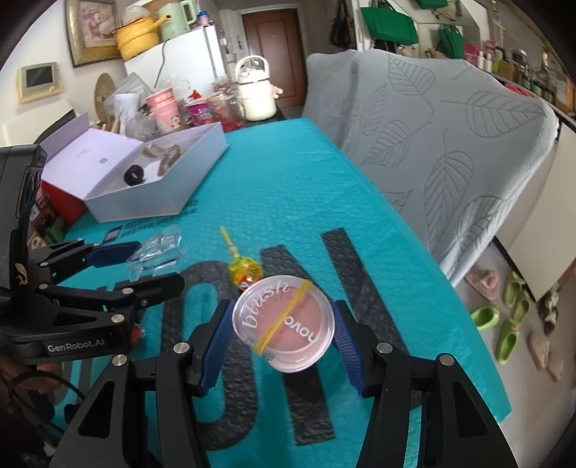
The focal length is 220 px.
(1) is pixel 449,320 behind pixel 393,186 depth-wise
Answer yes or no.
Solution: no
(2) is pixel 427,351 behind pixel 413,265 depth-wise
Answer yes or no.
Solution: no
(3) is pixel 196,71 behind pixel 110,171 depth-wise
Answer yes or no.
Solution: yes
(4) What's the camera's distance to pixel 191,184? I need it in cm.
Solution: about 31 cm
